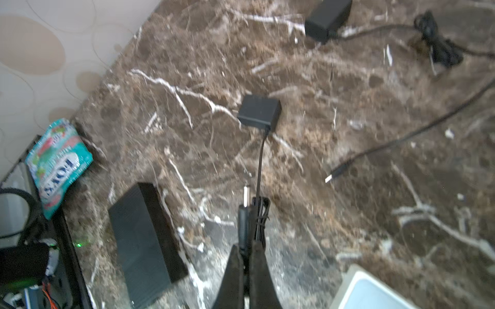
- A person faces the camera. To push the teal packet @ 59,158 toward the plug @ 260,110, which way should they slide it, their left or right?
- left
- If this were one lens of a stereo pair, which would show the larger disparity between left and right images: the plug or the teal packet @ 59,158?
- the plug
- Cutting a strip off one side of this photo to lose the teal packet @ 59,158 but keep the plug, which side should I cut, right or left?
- left
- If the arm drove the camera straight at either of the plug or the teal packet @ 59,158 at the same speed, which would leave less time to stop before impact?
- the plug
